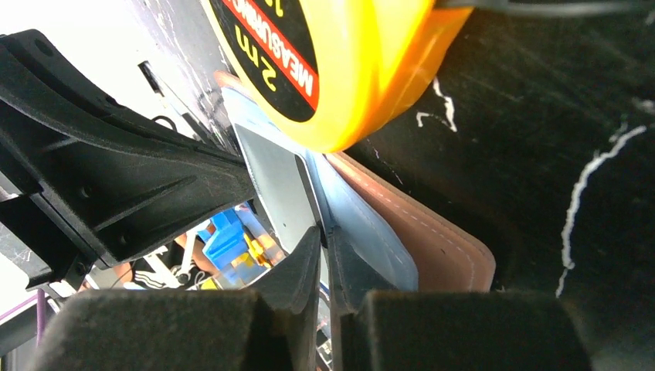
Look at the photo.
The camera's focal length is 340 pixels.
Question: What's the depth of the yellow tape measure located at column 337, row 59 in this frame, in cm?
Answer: The range from the camera to the yellow tape measure located at column 337, row 59 is 4.4 centimetres.

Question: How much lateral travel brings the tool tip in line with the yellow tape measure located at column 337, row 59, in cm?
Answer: The lateral offset of the yellow tape measure located at column 337, row 59 from the gripper fingertips is 0.3 centimetres right.

